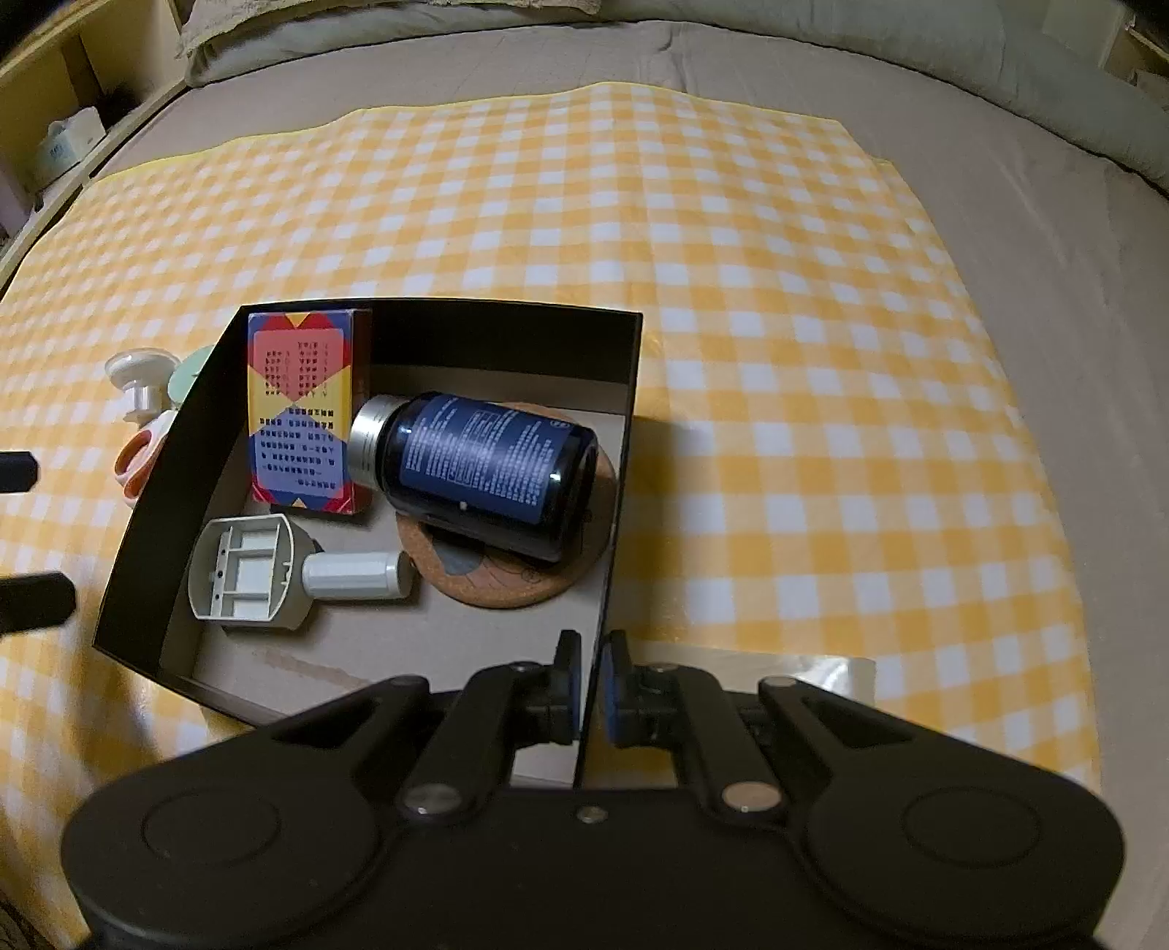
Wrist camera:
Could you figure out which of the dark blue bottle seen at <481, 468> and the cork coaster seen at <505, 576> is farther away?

My answer is the cork coaster.

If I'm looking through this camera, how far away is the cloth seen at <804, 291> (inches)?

I'd estimate 12.0 in.

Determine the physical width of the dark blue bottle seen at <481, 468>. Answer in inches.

About 2.0 in, judging by the image.

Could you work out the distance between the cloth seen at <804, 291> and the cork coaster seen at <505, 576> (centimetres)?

roughly 24.9 cm

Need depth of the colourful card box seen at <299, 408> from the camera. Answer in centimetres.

20.9 cm.

